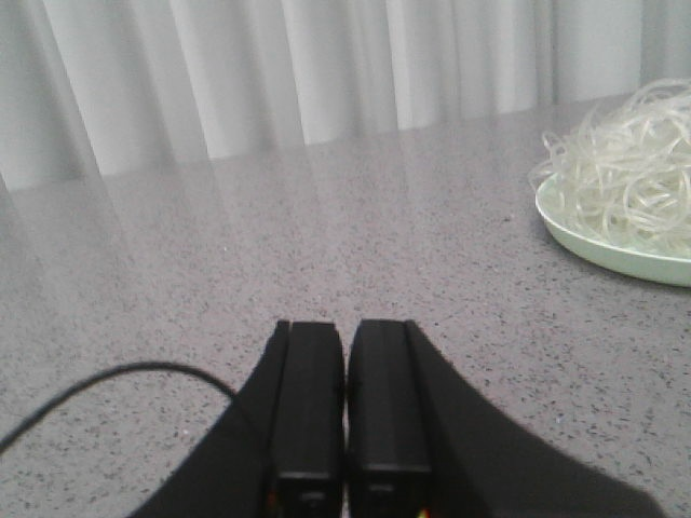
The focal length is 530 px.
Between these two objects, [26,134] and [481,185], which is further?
[26,134]

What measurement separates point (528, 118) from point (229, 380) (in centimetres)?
52.5

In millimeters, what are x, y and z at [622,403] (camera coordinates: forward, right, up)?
(206, 106, -65)

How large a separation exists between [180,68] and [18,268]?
0.33 meters

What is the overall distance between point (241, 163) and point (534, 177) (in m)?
0.38

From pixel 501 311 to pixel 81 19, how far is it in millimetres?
622

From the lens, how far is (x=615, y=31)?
0.66 metres

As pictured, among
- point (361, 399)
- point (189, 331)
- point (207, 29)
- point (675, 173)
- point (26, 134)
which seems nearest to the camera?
point (361, 399)

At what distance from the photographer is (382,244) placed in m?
0.38

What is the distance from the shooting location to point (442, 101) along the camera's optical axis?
27.60 inches

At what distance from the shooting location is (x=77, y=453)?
0.751 feet

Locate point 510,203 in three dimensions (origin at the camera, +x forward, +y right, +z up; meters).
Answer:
(0.408, 0.126, 0.024)

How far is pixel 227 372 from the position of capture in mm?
265

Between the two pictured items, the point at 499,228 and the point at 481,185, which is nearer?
the point at 499,228

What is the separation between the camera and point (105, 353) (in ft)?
1.00

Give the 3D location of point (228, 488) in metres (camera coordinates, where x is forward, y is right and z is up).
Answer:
(0.065, -0.014, -0.031)

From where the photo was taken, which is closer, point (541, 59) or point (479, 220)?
point (479, 220)

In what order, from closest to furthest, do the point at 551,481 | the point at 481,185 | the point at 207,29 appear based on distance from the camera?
the point at 551,481 < the point at 481,185 < the point at 207,29

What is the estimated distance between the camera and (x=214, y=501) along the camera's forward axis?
0.06 m

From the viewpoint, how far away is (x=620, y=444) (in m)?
0.19

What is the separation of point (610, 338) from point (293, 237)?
9.49 inches

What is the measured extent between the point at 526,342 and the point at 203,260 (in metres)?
0.25

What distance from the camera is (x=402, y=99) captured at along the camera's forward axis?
2.288 ft
